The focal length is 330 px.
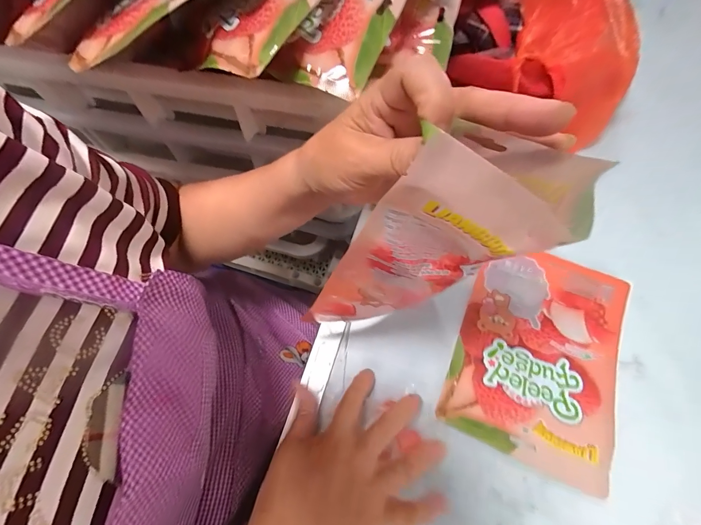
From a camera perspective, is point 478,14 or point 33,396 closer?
point 33,396

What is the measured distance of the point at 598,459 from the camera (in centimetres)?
29.2

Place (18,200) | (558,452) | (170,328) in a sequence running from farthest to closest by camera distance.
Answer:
1. (558,452)
2. (170,328)
3. (18,200)

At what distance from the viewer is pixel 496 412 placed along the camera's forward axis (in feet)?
1.014

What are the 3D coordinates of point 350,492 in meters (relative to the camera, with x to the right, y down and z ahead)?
(0.000, 0.166, 0.237)

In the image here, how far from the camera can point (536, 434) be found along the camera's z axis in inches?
11.80

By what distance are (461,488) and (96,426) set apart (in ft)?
0.917

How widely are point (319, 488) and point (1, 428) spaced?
183 millimetres

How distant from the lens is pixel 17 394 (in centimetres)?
15.9

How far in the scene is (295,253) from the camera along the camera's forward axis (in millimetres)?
566

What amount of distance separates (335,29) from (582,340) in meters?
0.378

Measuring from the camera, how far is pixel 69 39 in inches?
10.88

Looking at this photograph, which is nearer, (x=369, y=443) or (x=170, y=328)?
(x=170, y=328)

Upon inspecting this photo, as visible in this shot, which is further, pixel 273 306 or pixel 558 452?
pixel 273 306

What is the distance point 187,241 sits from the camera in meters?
0.316

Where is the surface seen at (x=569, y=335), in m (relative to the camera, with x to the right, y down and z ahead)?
(0.233, 0.078, 0.351)

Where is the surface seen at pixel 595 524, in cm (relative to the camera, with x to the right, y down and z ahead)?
(20.5, 22.0, 27.6)

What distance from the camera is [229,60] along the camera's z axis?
0.748 ft

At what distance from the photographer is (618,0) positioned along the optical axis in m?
0.417

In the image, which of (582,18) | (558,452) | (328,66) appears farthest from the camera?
(582,18)

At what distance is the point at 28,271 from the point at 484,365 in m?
0.351

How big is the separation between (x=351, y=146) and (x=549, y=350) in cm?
30.2

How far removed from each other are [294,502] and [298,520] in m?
0.010
